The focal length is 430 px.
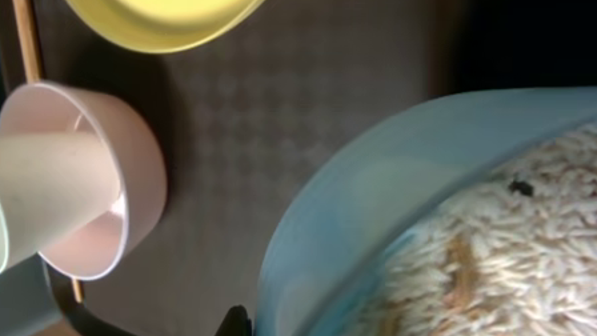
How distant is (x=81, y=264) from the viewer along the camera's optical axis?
26.4 centimetres

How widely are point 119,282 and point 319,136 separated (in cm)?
20.3

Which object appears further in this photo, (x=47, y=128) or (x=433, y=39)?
(x=47, y=128)

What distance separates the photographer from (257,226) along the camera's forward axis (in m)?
0.239

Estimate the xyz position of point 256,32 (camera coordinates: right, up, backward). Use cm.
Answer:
(-2.1, 6.5, -21.0)

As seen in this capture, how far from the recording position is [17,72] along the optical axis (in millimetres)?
290

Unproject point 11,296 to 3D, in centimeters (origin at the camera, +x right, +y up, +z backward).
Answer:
(-23.1, -10.4, -32.1)

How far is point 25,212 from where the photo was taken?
8.26 inches

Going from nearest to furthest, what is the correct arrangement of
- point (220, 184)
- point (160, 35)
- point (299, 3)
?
point (299, 3), point (160, 35), point (220, 184)

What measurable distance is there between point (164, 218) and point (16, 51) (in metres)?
0.160

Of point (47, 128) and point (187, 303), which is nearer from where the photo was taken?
point (47, 128)

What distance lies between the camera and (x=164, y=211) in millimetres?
271

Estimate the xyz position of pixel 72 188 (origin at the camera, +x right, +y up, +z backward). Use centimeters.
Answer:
(-13.2, -1.2, -23.9)

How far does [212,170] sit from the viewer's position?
0.802 feet

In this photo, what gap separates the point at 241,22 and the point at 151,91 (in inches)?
2.92

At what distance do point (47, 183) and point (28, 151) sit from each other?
0.021 metres

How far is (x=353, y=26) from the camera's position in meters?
0.190

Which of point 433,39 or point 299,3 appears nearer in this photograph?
point 433,39

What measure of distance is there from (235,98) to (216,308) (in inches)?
5.35

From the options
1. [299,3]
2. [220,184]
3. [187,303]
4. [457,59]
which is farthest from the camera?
[187,303]

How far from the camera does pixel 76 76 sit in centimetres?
27.5

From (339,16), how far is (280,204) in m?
0.096

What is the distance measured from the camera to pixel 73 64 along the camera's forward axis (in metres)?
0.274
